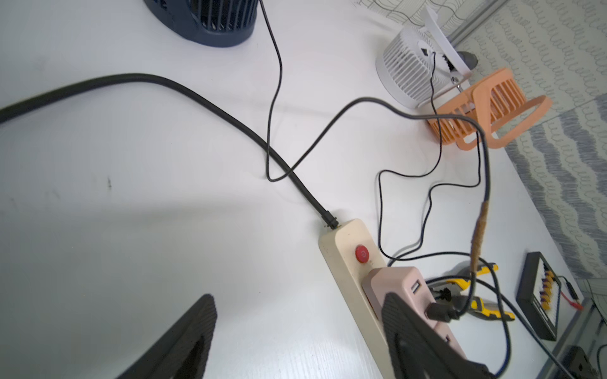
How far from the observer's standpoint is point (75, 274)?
0.138 meters

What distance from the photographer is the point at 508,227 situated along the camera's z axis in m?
0.435

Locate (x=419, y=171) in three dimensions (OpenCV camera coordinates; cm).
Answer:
(20.1, -2.0, 35.8)

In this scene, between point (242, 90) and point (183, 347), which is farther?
point (242, 90)

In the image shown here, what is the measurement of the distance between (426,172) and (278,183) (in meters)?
0.281

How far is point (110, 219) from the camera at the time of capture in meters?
0.156

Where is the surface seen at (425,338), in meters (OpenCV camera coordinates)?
(0.040, 0.046, 0.067)

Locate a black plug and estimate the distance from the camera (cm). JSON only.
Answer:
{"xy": [438, 313], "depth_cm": 15.4}

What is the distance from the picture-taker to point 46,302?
0.128m

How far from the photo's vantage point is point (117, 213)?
0.158 m

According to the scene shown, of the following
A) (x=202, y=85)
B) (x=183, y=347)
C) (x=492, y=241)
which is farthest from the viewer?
(x=492, y=241)

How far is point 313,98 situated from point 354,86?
102 mm

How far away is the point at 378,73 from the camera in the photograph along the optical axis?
1.353 ft

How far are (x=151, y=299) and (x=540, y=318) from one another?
1.767ft

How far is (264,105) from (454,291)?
325 mm

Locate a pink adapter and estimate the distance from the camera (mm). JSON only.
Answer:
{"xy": [394, 282], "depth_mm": 172}

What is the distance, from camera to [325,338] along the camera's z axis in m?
0.195

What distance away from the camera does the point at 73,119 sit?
167 mm

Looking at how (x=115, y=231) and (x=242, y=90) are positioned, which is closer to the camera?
(x=115, y=231)
